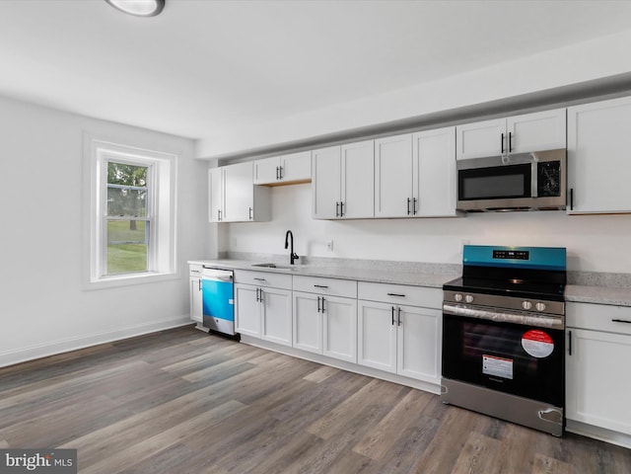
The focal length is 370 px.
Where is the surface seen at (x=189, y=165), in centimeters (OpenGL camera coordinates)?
(-176, 100, -511)

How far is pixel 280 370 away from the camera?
3.42 m

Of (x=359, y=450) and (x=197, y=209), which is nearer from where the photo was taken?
(x=359, y=450)

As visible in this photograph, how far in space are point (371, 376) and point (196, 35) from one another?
3.01 metres

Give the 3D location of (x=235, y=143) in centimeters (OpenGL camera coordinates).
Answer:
(-103, 119, -466)

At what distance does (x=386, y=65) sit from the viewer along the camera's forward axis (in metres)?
2.83

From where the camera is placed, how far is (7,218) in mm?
3506

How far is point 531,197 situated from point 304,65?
197cm

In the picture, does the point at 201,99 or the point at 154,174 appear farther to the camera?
the point at 154,174

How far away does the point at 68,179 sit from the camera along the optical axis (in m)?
3.92

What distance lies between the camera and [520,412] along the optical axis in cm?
243

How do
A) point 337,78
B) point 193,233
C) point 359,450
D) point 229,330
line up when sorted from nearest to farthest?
1. point 359,450
2. point 337,78
3. point 229,330
4. point 193,233

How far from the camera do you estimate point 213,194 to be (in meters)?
5.02

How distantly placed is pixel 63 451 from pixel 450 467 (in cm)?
226

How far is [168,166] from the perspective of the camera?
4.92 metres

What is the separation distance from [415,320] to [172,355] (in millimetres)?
2509

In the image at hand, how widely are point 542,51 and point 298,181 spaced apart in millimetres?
2486

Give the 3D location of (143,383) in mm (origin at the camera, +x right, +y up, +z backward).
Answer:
(-1472, -1252, -3123)

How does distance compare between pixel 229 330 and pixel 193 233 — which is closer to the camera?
pixel 229 330

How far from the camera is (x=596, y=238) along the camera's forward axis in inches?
108

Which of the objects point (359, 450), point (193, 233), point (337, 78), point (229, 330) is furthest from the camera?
point (193, 233)

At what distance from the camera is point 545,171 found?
2.59 metres

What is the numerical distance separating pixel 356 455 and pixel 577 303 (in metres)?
1.66
